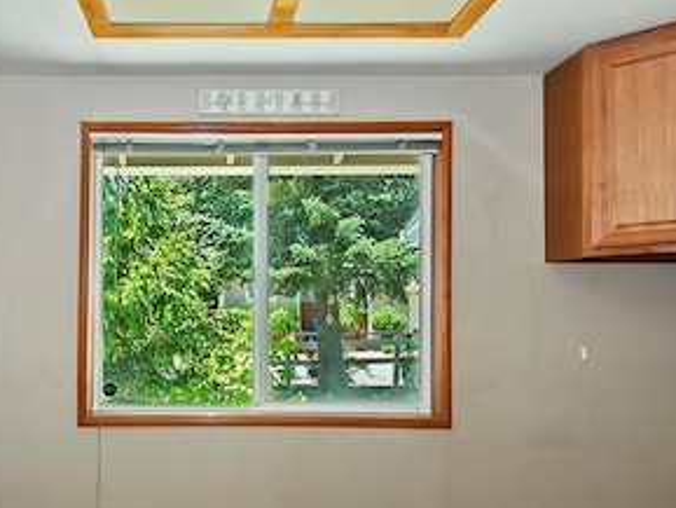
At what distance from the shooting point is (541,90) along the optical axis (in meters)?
3.01

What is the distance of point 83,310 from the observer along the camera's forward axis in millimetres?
2571

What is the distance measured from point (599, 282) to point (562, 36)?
1017 millimetres

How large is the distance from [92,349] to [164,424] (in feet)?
1.49

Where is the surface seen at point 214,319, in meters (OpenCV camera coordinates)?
(-0.56, 0.29, 2.78)

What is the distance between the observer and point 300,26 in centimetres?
239

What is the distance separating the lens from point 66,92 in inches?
104

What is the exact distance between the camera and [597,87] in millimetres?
2670

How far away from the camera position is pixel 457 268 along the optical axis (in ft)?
9.49

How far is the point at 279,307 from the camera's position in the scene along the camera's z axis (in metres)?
2.85

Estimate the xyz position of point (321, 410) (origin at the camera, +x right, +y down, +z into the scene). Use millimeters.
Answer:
(-90, 686, 2800)

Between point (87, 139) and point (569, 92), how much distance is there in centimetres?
194

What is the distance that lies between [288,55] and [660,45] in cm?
128

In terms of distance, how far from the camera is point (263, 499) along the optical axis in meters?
2.66

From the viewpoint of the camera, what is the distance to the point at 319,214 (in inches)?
115

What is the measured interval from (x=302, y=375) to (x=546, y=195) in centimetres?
127

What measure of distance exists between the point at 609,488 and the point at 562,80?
1683 mm

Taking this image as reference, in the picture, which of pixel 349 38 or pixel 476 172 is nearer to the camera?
pixel 349 38

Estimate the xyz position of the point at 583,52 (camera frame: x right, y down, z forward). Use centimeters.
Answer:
(86, -73, 270)
